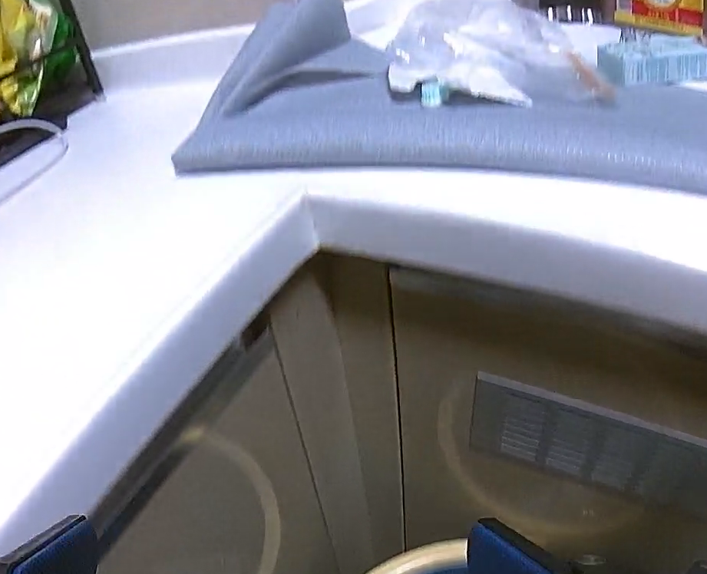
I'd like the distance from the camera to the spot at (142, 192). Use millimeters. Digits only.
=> 377
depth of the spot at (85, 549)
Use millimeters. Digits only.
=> 113
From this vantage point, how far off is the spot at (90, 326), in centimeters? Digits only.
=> 25.8
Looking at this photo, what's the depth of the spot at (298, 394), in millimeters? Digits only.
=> 377
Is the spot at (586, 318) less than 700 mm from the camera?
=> yes
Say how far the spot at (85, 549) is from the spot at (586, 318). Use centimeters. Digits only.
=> 28.5
